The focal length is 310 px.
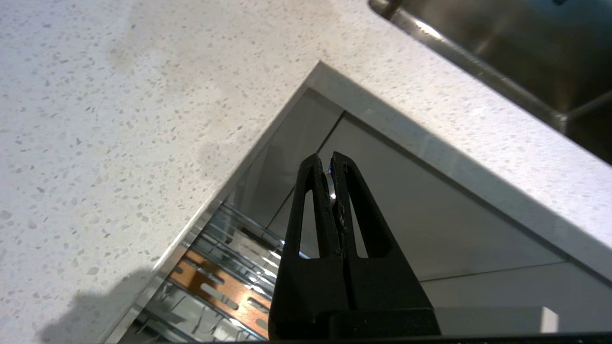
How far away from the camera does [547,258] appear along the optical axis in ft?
1.225

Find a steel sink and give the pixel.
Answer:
[502,42]
